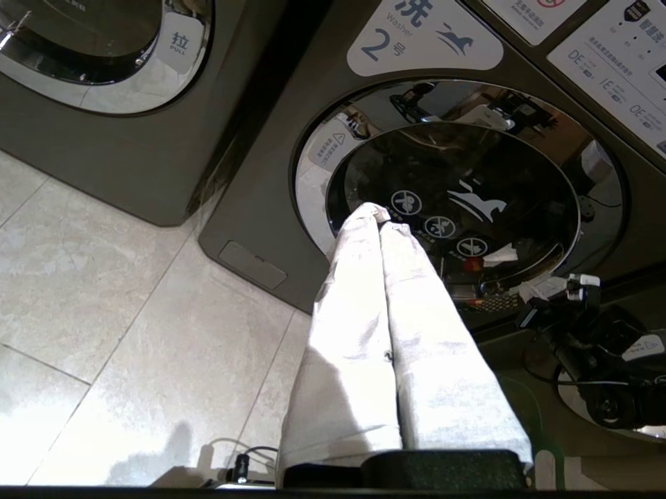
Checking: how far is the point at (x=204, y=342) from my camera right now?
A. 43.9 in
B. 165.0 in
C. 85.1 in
A
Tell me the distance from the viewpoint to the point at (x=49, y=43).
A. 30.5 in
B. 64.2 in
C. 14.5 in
A
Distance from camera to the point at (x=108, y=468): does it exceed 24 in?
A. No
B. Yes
B
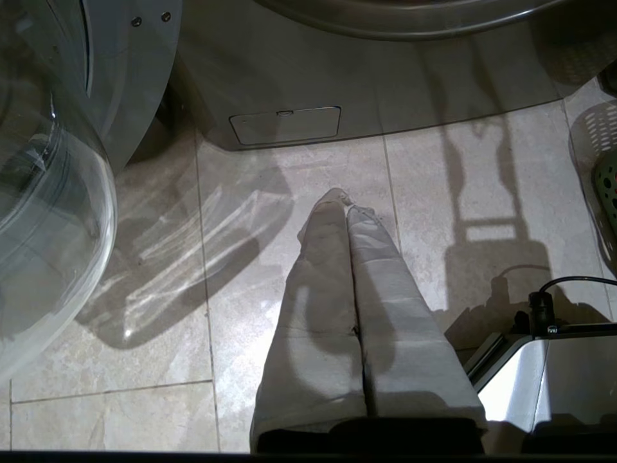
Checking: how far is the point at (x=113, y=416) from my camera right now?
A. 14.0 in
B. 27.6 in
B
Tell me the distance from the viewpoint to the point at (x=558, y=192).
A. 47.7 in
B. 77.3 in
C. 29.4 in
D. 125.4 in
C
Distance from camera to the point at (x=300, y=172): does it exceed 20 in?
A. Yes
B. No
A
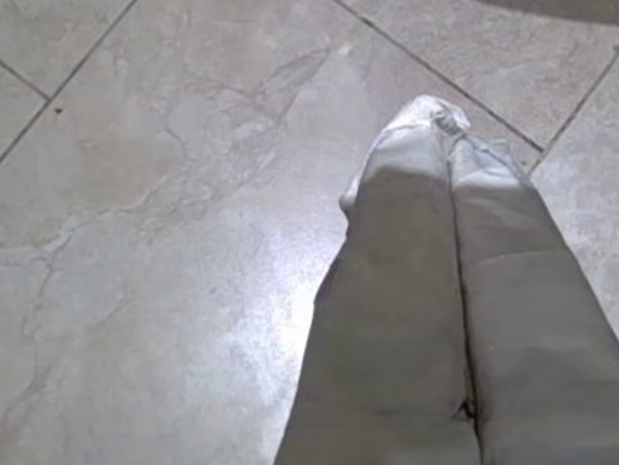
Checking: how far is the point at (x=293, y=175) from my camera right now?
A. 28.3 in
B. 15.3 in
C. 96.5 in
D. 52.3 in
A
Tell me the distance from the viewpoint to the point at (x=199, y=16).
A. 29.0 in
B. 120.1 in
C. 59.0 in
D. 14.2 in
A
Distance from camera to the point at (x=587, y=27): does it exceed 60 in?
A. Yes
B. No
B
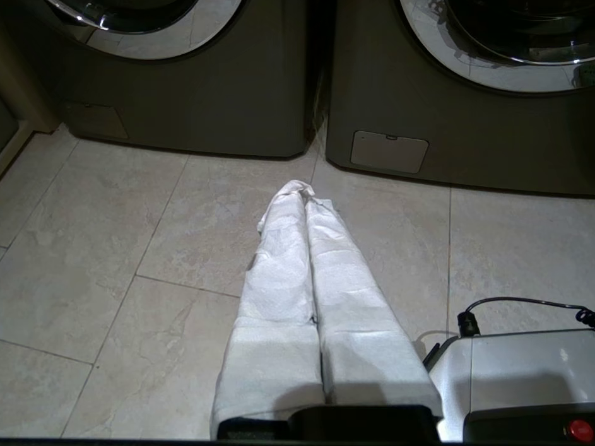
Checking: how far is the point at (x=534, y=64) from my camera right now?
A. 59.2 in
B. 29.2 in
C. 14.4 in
B
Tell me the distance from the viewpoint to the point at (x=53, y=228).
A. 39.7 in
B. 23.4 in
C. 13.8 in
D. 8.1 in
A
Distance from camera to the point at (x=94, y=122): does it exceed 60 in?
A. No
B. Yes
A
